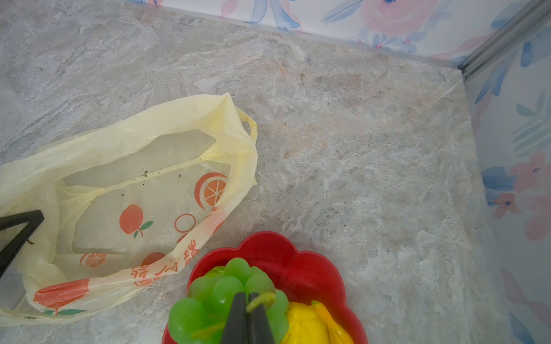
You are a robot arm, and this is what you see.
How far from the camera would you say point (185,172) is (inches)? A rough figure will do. 15 inches
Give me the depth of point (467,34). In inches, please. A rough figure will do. 22 inches
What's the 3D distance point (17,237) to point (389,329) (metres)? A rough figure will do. 0.52 metres
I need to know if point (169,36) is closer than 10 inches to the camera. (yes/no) no
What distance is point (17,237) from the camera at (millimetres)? 222 millimetres
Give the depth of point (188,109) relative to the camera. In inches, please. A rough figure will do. 12 inches
